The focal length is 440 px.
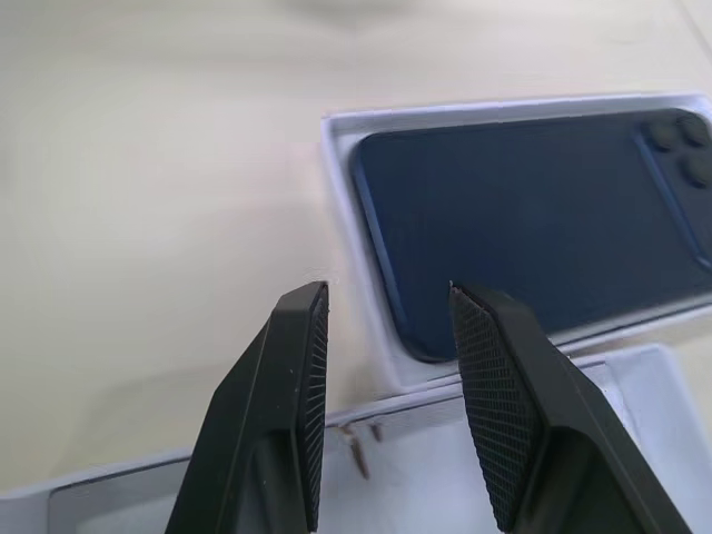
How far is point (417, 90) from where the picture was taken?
7.00 inches

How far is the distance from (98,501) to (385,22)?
19.9cm

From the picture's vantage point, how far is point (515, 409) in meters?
0.065

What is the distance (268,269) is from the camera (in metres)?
0.139

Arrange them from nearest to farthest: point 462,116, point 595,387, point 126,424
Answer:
point 595,387 < point 126,424 < point 462,116

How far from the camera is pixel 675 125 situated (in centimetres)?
17.6

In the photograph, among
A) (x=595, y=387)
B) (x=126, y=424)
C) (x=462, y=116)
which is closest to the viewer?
(x=595, y=387)

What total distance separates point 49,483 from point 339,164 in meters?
0.121

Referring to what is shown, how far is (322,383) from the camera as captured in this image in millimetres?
75

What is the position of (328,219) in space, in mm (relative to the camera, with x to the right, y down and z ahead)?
(-7, -16, 148)

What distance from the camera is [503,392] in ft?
0.227

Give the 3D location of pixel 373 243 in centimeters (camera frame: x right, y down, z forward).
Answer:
(0.7, -0.7, 13.8)

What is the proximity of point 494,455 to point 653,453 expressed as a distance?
0.337 ft

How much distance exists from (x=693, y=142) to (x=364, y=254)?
0.146 m

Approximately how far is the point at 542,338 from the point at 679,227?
125 mm

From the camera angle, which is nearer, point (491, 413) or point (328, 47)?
point (491, 413)

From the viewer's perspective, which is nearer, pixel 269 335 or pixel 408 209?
pixel 269 335

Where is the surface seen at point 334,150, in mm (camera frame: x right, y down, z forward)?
(-5, -40, 151)

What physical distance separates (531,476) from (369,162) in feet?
0.351

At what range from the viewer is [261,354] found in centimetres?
7.0

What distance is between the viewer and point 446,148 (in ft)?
0.479

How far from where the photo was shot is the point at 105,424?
0.380ft
